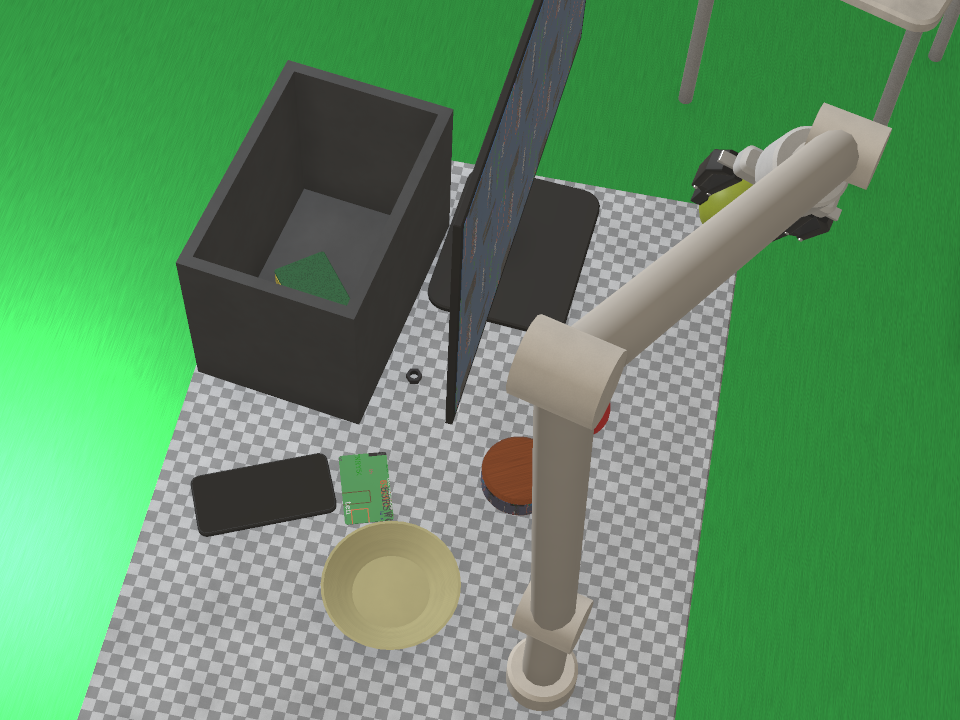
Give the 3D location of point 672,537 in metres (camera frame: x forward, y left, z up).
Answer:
(1.842, -0.212, -0.196)

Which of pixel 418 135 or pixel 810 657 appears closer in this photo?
pixel 418 135

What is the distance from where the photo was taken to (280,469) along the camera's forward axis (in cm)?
185.8

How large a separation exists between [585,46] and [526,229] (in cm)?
144.6

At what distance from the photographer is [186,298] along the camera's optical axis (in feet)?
5.898

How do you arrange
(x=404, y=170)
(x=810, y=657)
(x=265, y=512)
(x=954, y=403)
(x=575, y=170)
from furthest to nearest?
(x=575, y=170) > (x=954, y=403) > (x=810, y=657) > (x=404, y=170) > (x=265, y=512)

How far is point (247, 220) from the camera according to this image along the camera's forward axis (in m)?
1.890

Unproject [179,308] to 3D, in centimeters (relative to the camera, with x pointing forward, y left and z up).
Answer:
(302.9, 54.5, 9.3)

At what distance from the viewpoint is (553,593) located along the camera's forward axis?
146.5 cm

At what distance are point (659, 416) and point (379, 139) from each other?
17.93 inches

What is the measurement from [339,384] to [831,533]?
128.1 centimetres

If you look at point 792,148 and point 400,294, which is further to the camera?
point 400,294

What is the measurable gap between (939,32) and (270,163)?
6.236 feet

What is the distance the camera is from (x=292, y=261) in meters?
2.012

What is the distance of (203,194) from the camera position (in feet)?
10.385

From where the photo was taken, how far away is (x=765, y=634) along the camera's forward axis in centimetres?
273.8

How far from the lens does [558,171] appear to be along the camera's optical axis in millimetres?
3226
